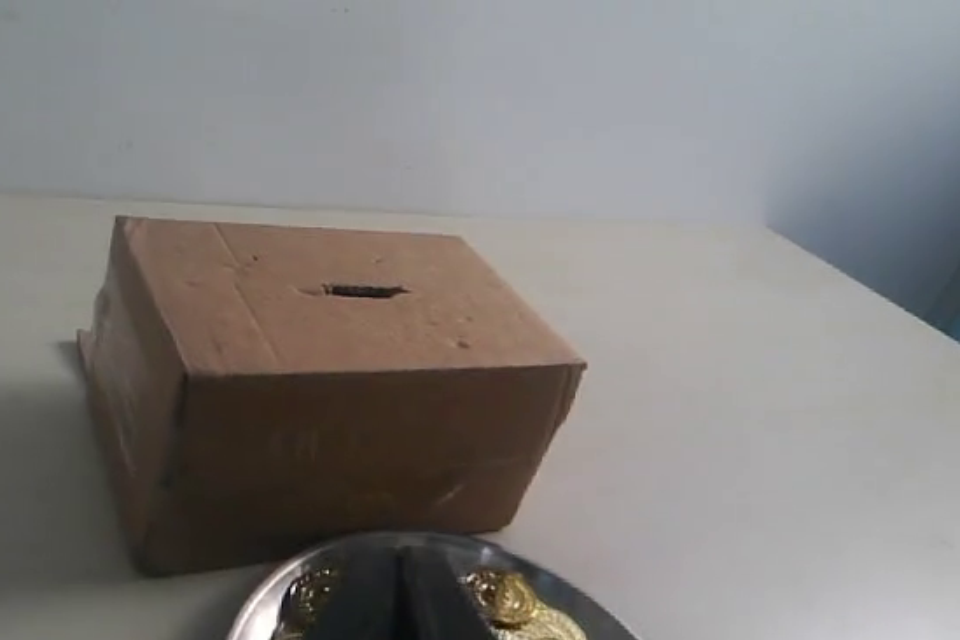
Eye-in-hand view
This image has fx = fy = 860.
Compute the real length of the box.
23.1 centimeters end to end.
